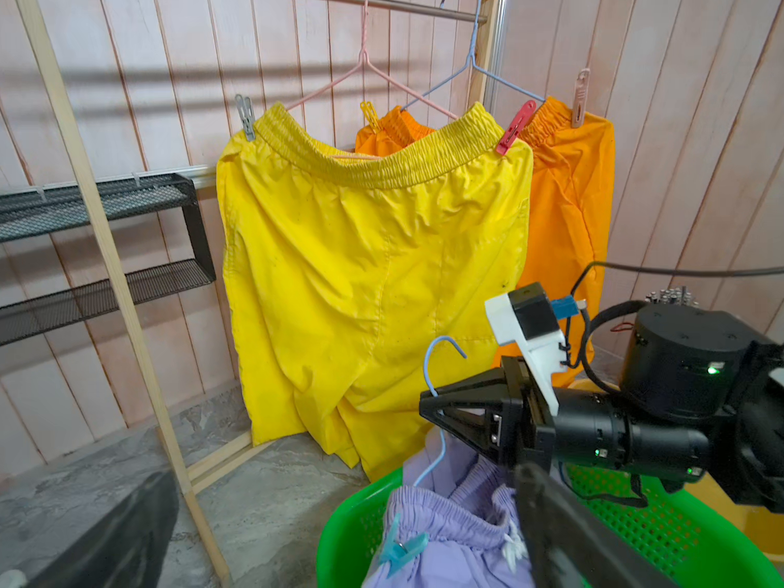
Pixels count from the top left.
[request] Is the separation between the teal clothespin located at <400, 554> and the tool tip below 330 mm? Reply YES or NO.
[reply] YES
